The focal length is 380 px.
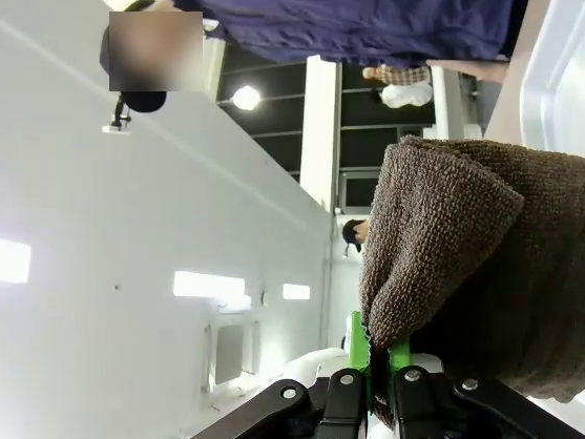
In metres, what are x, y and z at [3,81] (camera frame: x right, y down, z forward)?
(-1.342, -0.638, 1.335)

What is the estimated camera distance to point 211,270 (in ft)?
9.619

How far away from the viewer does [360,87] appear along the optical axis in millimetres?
6018

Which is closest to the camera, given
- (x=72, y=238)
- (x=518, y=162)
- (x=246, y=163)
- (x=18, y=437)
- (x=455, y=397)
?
(x=455, y=397)

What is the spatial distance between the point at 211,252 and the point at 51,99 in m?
1.685

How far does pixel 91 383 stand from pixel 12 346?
563 mm

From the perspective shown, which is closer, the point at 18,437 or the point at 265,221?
the point at 18,437

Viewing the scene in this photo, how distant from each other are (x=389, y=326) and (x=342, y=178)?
6.022m

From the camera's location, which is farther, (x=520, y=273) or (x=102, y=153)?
(x=102, y=153)

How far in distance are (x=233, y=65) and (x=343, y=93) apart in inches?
72.97

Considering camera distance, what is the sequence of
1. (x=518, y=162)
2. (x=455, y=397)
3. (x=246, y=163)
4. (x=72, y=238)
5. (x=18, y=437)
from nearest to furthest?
(x=455, y=397) → (x=518, y=162) → (x=18, y=437) → (x=72, y=238) → (x=246, y=163)

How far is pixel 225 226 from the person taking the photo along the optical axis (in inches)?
123.04

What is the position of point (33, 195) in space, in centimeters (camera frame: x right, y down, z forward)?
(-124.0, -11.4, 154.4)

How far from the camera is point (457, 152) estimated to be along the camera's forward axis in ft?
0.370

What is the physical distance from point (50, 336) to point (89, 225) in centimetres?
63.1

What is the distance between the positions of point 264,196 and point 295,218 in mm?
820

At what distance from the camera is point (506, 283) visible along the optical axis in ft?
0.370

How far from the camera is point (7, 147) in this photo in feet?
4.584

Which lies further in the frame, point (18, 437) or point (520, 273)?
point (18, 437)

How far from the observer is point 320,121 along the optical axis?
220.62 inches

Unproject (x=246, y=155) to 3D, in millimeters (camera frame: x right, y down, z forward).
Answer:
(-421, -577, 3437)

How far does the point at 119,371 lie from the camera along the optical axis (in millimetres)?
1988

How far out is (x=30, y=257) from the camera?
1519mm
